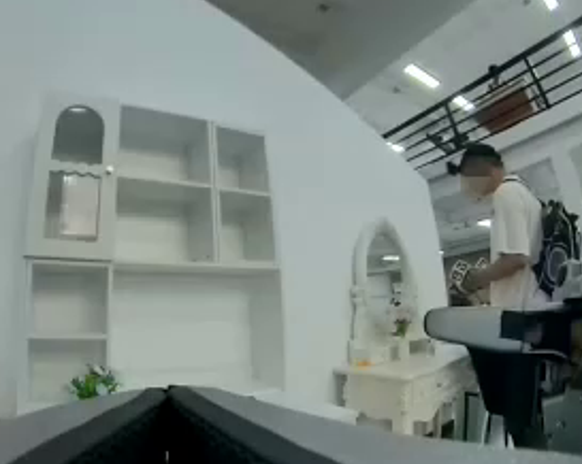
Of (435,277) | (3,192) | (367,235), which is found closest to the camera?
(3,192)

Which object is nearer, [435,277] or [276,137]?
[276,137]

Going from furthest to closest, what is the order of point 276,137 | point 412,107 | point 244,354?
point 412,107 > point 276,137 > point 244,354

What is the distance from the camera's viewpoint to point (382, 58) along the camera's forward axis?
4.670m

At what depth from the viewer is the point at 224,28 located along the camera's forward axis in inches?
75.39

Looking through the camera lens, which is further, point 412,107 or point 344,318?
point 412,107

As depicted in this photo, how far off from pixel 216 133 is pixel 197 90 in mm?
443

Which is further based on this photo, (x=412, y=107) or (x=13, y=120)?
(x=412, y=107)

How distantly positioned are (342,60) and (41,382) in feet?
18.677

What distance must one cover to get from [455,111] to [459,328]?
546.7cm

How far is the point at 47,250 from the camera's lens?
0.799 meters

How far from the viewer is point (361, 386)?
166.7 centimetres

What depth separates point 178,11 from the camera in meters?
1.712

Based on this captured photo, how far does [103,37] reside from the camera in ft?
4.394

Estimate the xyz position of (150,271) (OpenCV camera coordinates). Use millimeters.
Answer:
(-546, 163, 1184)

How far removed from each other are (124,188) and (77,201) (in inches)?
9.52

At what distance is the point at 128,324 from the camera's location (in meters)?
1.141

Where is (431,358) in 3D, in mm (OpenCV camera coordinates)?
(806, 684, 1802)

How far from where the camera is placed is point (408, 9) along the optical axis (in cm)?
427.4

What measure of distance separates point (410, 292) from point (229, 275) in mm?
1416

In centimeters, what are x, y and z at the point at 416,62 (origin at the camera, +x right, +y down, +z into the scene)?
(207.5, -253.8, 486.5)

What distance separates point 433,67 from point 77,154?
18.477 ft

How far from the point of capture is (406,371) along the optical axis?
1.576 meters
